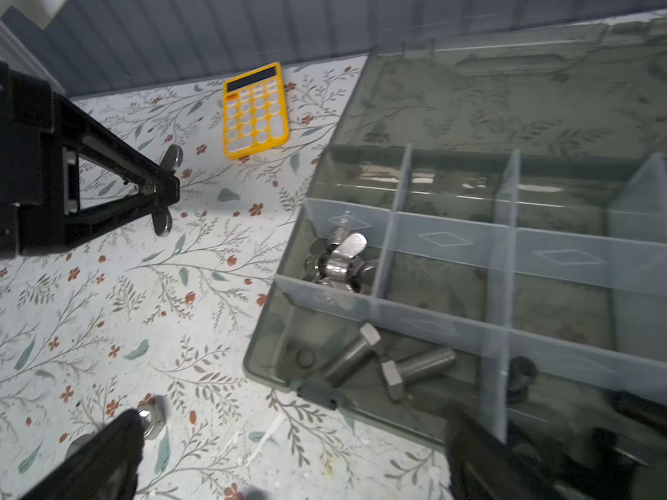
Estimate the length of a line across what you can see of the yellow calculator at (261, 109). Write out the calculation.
Real span ≈ 8.8 cm
Endpoints: (223, 114), (287, 107)
Span in the image = √((287 − 223)² + (114 − 107)²) = 64 px
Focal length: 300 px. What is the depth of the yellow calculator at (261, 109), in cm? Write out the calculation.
Depth = focal length × real span / span in the image = 300 × 8.8 / 64 = 41.2 cm
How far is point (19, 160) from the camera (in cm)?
10.8
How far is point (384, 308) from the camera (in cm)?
19.7
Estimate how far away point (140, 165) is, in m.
0.176
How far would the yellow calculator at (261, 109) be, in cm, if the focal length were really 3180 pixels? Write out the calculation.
Depth = focal length × real span / span in the image = 3180 × 8.8 / 64 = 437.3 cm
